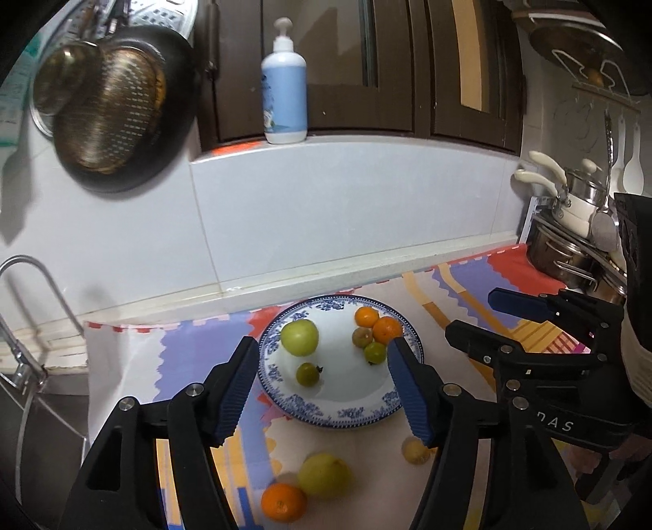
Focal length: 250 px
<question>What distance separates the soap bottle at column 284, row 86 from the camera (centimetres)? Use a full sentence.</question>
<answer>The z-distance from the camera to the soap bottle at column 284, row 86 is 24.4cm.</answer>
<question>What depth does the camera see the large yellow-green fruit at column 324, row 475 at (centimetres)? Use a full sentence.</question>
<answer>From the viewpoint of this photo, the large yellow-green fruit at column 324, row 475 is 16.0cm away.</answer>
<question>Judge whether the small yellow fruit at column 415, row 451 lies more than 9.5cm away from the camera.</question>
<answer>yep</answer>
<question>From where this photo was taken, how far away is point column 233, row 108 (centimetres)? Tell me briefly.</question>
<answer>Point column 233, row 108 is at a depth of 28.8cm.</answer>
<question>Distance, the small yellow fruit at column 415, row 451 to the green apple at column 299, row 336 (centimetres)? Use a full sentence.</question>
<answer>The small yellow fruit at column 415, row 451 and the green apple at column 299, row 336 are 18.9cm apart.</answer>
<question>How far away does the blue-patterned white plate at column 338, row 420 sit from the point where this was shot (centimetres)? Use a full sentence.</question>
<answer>Looking through the camera, the blue-patterned white plate at column 338, row 420 is about 23.4cm away.</answer>
